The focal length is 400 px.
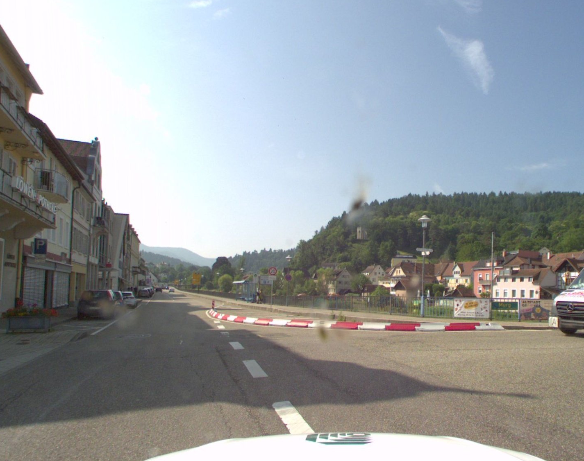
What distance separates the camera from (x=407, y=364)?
22.6ft

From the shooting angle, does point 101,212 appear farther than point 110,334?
Yes

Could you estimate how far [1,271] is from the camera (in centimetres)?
1783

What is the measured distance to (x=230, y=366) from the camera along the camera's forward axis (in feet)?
23.5

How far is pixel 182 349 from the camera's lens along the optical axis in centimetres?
925

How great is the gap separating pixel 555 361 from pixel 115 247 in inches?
2288

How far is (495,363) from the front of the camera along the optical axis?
6.73m

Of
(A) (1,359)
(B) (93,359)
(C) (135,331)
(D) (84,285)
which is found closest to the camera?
(B) (93,359)

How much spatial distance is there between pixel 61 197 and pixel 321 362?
20681 millimetres

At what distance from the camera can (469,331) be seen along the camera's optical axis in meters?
11.8

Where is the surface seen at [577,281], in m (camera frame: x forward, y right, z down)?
(11.69, 9.13, 1.57)

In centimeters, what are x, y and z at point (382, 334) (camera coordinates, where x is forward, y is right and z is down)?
(1188, 287, 319)

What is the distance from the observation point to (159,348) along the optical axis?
31.6 feet

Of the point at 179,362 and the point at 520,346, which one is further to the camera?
the point at 520,346

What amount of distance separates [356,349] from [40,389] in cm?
585

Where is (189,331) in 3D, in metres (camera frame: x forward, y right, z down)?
(13.51, -3.37, 3.41)

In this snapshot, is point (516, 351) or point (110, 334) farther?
point (110, 334)

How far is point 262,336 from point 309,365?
4.93 metres

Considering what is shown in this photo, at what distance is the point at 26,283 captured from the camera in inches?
812

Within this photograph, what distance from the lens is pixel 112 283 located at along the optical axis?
6374cm

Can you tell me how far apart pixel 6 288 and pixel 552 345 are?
20.8 metres

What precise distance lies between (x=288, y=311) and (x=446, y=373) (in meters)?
19.8

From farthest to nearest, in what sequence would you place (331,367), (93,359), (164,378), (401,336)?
1. (401,336)
2. (93,359)
3. (331,367)
4. (164,378)
